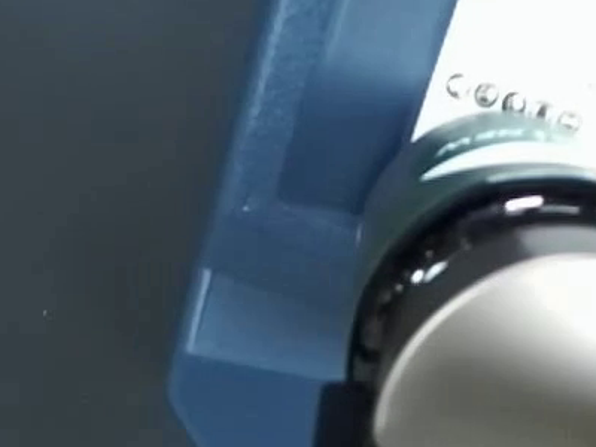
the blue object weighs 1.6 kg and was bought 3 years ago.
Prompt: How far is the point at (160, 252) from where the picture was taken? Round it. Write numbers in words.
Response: Thirty-six centimetres

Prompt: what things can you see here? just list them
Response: a blue angular object, a rounded thing with a glossy black rim, a white area with small dark symbols, and a dark grey surface.

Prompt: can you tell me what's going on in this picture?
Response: it's a blurry close-up of a rounded object with a shiny dark rim and a pale face, in front of something blue on a dark surface.

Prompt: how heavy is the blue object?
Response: the blue object weighs 1.6 kg.

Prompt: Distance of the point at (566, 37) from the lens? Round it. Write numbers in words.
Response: Twenty-four centimetres

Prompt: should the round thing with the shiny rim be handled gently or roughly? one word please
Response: gently

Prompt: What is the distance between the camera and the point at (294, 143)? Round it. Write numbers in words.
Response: Twenty-five centimetres

